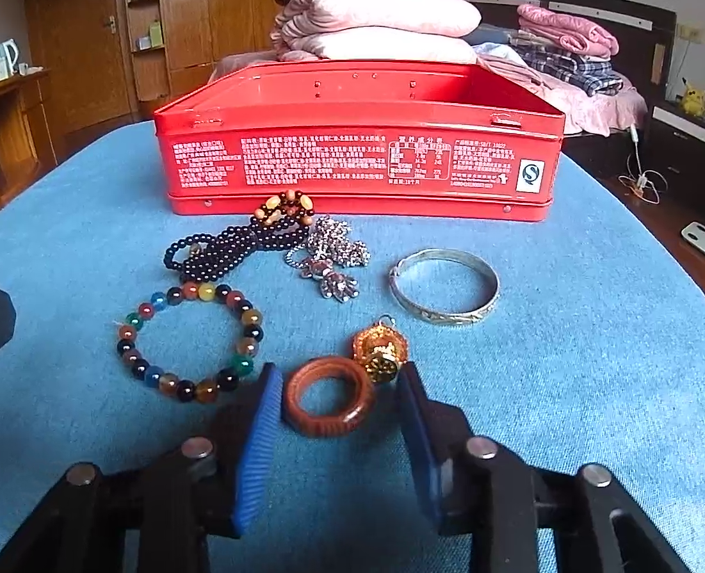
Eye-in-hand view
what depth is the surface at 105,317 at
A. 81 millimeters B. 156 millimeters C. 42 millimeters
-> B
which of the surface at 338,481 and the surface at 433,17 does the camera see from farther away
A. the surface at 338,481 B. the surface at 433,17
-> B
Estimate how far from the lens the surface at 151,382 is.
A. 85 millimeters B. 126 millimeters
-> B
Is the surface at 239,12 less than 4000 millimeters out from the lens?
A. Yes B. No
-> A
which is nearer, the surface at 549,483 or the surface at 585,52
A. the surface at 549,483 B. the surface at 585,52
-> A
